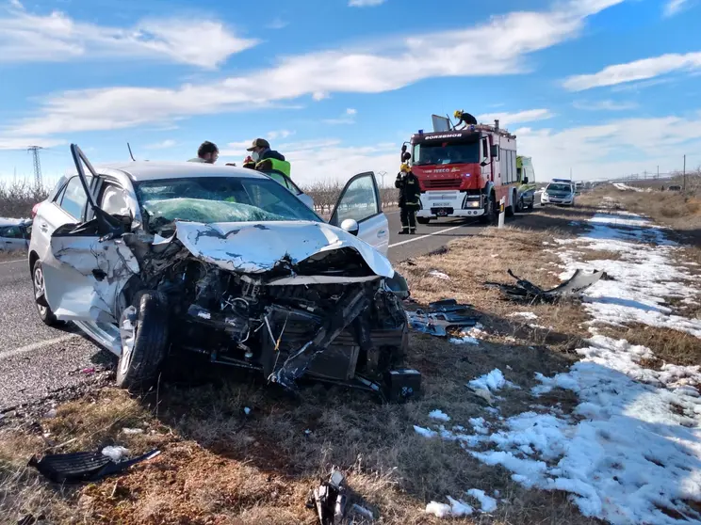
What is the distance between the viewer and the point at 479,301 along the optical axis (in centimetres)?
725

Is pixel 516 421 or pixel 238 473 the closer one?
pixel 238 473

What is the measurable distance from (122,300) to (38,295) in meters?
2.32

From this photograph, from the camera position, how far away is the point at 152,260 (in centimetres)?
351

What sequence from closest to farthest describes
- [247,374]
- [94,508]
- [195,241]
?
1. [94,508]
2. [195,241]
3. [247,374]

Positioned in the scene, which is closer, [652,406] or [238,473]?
[238,473]

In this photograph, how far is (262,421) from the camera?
133 inches

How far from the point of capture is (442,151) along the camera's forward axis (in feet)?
56.6

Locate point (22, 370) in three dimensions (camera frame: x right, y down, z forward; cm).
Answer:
(-258, 85, 414)

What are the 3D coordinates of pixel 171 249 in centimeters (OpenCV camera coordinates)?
(-115, -8, 339)

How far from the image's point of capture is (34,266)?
544cm

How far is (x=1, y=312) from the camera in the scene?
6.00 metres

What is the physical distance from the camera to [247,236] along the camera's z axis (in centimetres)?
341

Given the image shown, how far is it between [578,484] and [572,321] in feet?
12.4

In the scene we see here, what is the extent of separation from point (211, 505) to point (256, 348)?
1.02 meters

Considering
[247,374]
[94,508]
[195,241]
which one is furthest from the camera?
[247,374]

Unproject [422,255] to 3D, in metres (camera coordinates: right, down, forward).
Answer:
(1.52, -0.15, 11.08)

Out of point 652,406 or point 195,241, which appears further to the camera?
point 652,406

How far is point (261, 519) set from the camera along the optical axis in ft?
7.87

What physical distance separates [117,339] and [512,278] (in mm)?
6652

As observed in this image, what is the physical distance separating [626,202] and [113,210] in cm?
4794

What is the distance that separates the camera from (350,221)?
4.62 metres

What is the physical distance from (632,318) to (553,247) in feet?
22.4
